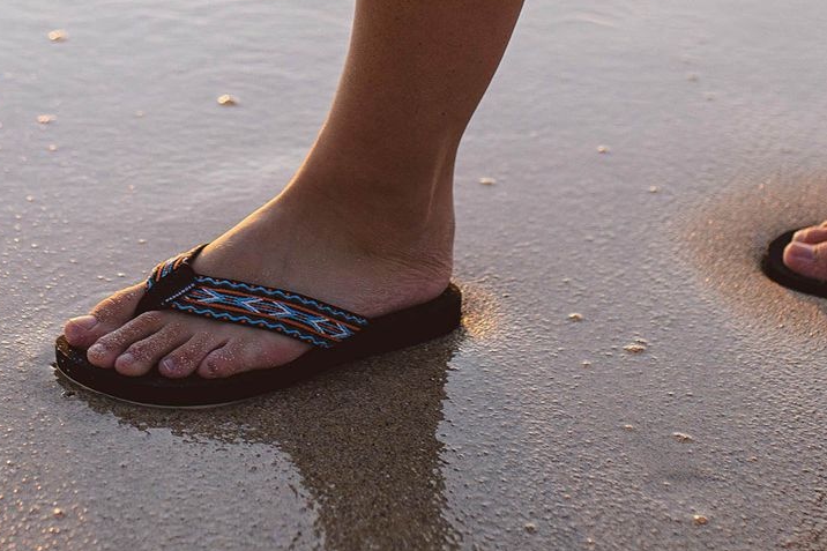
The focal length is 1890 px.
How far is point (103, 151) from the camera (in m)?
1.46
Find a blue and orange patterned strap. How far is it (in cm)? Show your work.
Position in the image: (246, 304)
Endpoints: (147, 281), (359, 329)
Span in the image = √((359 − 147)² + (329 − 281)²) = 217 px
Physical span ≈ 13.8 cm
Depth = focal length × physical span / span in the image = 1890 × 13.8 / 217 = 120.2 cm
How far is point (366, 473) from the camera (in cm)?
108.8
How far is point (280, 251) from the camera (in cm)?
121.3
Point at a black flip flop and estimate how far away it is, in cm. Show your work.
Position in the image: (259, 312)
Endpoints: (58, 357), (460, 315)
Span in the image = √((460 − 58)² + (357 − 315)²) = 404 px
Physical span ≈ 25.6 cm
Depth = focal length × physical span / span in the image = 1890 × 25.6 / 404 = 119.8 cm
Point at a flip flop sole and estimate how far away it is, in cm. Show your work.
Position in the image: (262, 378)
Endpoints: (68, 378), (456, 326)
Span in the image = √((456 − 68)² + (378 − 326)²) = 391 px
Physical span ≈ 24.2 cm
Depth = focal length × physical span / span in the image = 1890 × 24.2 / 391 = 117.0 cm
